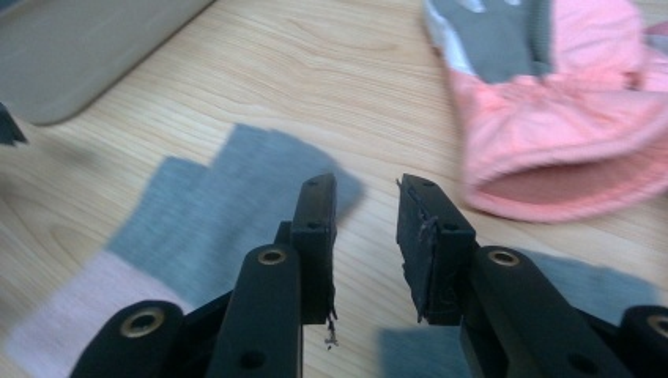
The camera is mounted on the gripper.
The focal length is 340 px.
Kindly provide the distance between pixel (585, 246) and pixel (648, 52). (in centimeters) Approximately 12.1 cm.
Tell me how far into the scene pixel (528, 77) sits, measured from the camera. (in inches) It's 6.7 in away.
